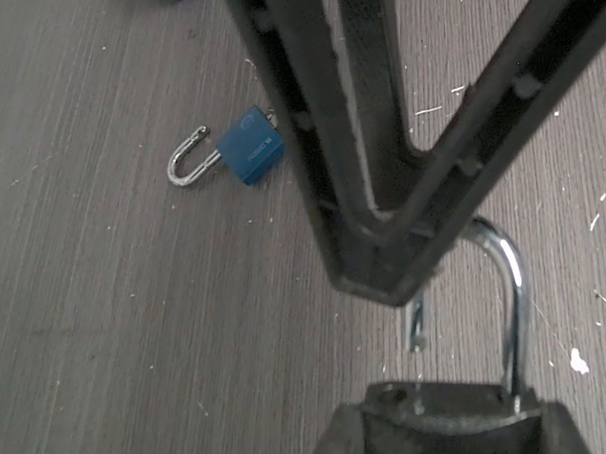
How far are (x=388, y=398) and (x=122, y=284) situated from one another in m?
0.294

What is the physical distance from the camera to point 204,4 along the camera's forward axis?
399 mm

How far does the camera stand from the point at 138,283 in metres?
0.358

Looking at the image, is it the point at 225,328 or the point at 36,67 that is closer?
the point at 225,328

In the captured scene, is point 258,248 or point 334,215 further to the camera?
point 258,248

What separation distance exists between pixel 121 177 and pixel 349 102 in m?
0.330

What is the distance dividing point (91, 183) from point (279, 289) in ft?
0.558

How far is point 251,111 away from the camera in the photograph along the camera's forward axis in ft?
1.094

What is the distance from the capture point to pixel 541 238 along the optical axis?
0.243 m

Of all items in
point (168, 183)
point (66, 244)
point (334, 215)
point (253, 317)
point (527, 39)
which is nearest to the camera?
point (527, 39)

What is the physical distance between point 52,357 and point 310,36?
34.5cm

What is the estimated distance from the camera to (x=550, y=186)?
0.246 meters

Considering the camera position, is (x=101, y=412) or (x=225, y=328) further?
(x=101, y=412)

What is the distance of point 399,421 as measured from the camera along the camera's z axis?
0.090 m

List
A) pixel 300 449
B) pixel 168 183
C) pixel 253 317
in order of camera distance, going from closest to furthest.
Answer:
pixel 300 449
pixel 253 317
pixel 168 183

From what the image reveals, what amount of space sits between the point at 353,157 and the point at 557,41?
39 millimetres

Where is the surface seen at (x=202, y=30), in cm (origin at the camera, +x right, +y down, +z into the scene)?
(-7.1, -13.8, 39.2)

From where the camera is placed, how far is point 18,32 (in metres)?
0.485

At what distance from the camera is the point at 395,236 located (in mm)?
93

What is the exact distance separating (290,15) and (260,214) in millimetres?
258

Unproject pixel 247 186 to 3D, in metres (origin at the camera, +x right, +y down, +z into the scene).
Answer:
(-0.030, -0.026, 0.331)

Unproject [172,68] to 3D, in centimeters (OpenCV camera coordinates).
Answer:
(-9.0, -11.1, 39.5)

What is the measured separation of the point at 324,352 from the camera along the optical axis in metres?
0.288
